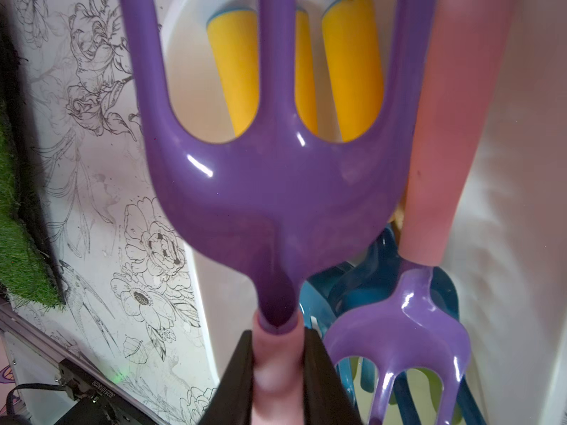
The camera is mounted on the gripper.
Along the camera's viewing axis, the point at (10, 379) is 51.8 cm out.
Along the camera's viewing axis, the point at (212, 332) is 15.1 cm out.
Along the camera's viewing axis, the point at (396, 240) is 12.0 cm out.
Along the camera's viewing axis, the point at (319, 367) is 7.4 cm out.
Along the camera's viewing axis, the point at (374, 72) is 11.2 cm out.
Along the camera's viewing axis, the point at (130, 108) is 20.4 cm out.
